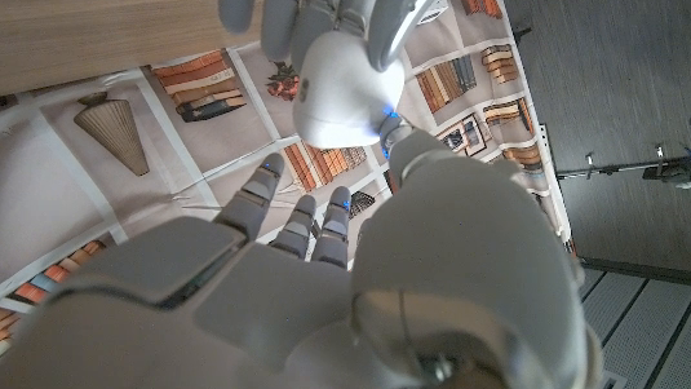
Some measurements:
Q: Is pixel x=669, y=126 more distant from the camera than 500 mm?
A: yes
Q: Out of pixel x=49, y=17 and pixel x=475, y=153, which one is the farther away?
A: pixel x=475, y=153
Q: Where along the depth axis is pixel x=172, y=133, counting from the camera, in millimeters? Number only.
A: 531
Q: How far from the camera would you say pixel x=601, y=191 is, in millimeters? Number only.
A: 1553
Q: Which is farther out, pixel x=689, y=313 or pixel x=227, y=135?
A: pixel x=689, y=313
